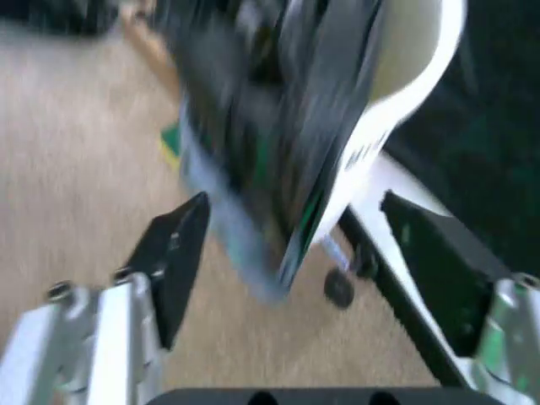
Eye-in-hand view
Of point x=474, y=57 and point x=20, y=155, is the latter farther from the camera? True or false?

true

How far does point x=104, y=212 lie from the point of view of this shot, in centimetres? Leave out the unit.

47.5

How far away does point x=112, y=136 sit from the point where this was shot, in centimetres? Leave out the unit.

56.0

